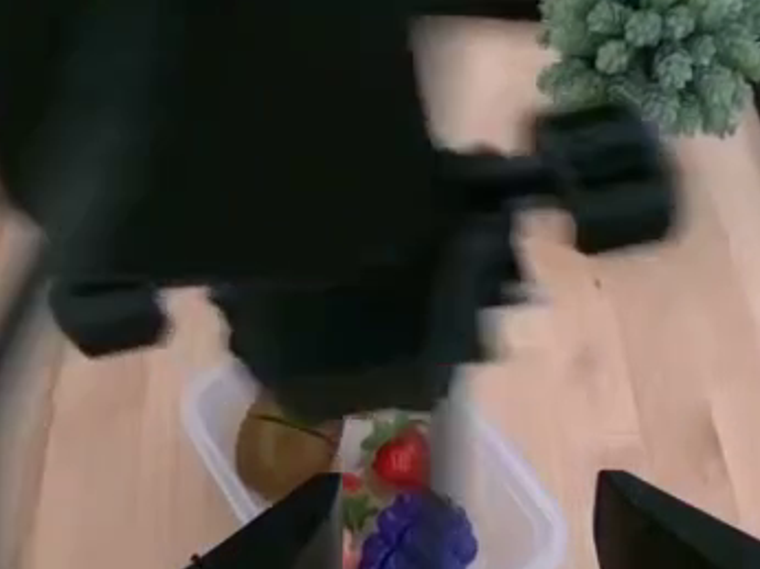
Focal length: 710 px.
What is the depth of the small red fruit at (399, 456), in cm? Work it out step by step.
Physical size ≈ 2.8 cm
Edges: (399, 433), (399, 488)
Apparent size = 488 − 433 = 55 px
Distance from the camera = focal length × physical size / apparent size = 710 × 2.8 / 55 = 36.1 cm
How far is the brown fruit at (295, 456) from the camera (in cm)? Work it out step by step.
Physical size ≈ 4.5 cm
Edges: (238, 437), (328, 467)
Apparent size = √((328 − 238)² + (467 − 437)²) = 95 px
Distance from the camera = focal length × physical size / apparent size = 710 × 4.5 / 95 = 33.6 cm
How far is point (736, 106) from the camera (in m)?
0.45
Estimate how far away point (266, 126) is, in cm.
8.8
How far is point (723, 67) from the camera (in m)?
0.42
